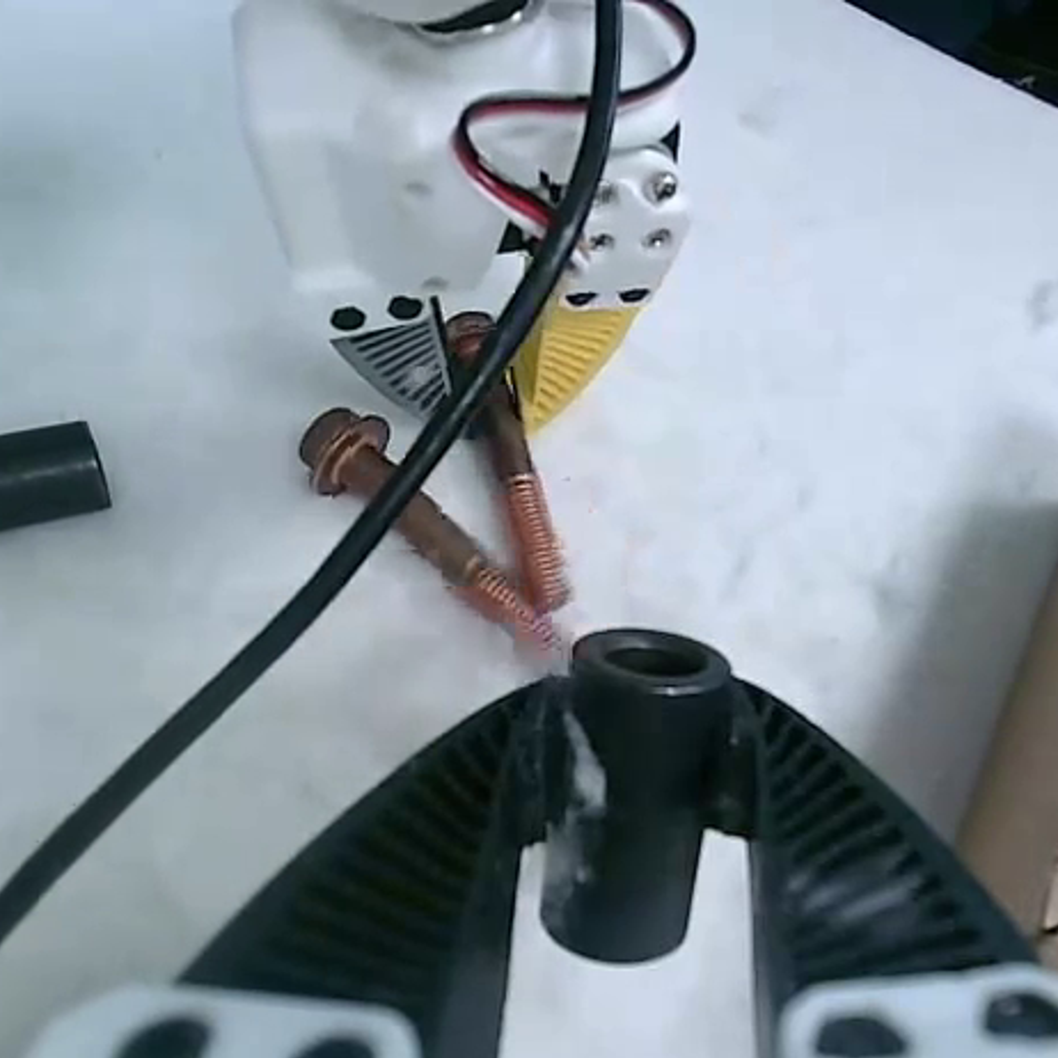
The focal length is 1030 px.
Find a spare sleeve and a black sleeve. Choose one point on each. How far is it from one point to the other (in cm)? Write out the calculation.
Spare sleeve: pixel (10, 479), depth ≈ 18.9 cm
Black sleeve: pixel (628, 837), depth ≈ 12.6 cm
Gap across the image ≈ 12.6 cm
Depth gap = 18.9 - 12.6 = 6.3 cm
Total distance = sqrt(gap across the image^2 + depth gap^2) = sqrt(12.6^2 + 6.3^2) = 14.1 cm
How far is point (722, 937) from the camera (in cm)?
18.6
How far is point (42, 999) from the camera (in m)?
0.16
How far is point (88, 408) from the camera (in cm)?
22.0
